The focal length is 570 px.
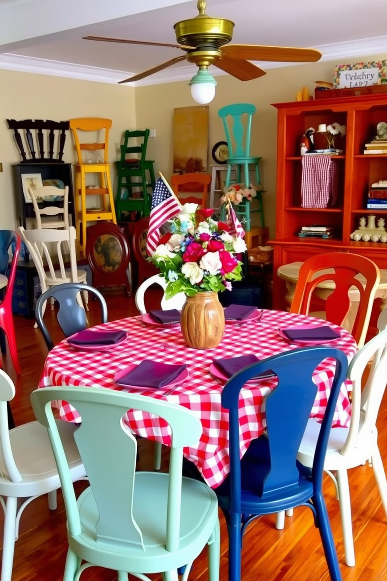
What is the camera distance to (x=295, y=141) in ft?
16.2

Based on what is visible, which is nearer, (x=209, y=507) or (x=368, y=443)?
(x=209, y=507)

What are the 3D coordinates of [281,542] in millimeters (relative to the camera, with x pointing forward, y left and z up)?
(2178, -337, -969)

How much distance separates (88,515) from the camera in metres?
1.63

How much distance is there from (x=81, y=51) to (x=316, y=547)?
15.1 ft

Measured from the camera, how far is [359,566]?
6.64ft

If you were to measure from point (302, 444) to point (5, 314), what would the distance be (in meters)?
2.52

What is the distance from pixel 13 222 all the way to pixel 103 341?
403 cm

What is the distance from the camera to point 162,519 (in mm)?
1588

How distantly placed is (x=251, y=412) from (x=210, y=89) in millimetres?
1240

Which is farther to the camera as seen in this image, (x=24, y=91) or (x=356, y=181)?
(x=24, y=91)

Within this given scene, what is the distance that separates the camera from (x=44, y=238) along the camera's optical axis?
4.59m

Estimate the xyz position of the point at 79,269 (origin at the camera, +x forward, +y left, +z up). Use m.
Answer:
(5.51, 1.11, 0.20)

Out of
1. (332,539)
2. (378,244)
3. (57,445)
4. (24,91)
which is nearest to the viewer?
(57,445)

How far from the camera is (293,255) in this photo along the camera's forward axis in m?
4.81

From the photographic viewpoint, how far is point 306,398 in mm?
1661

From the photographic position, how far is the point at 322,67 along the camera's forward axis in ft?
17.0

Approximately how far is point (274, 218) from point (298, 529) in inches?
156

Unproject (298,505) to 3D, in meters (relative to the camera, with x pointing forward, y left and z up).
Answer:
(1.75, -0.32, -0.67)

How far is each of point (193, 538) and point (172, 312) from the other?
4.00 feet

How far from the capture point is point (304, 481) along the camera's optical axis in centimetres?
179

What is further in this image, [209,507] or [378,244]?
[378,244]

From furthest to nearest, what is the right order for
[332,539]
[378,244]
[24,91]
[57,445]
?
[24,91], [378,244], [332,539], [57,445]
